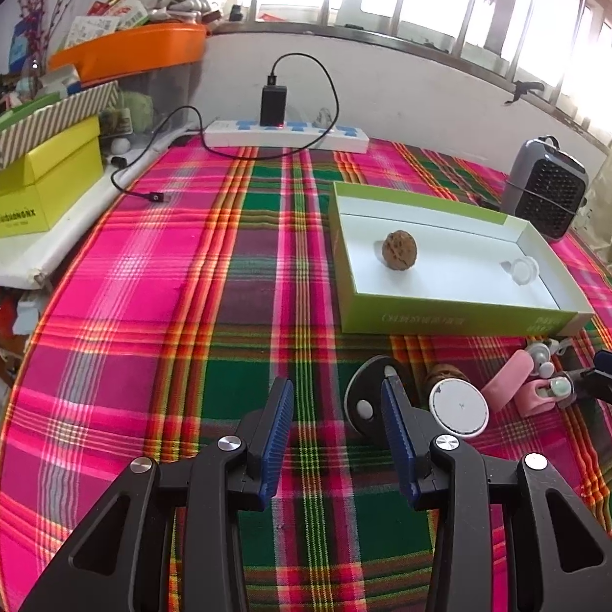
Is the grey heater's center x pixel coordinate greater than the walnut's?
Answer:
yes
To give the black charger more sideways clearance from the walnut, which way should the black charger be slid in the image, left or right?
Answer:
left
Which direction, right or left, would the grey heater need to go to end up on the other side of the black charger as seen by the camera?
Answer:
left
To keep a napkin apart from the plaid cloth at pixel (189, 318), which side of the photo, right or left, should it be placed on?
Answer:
right
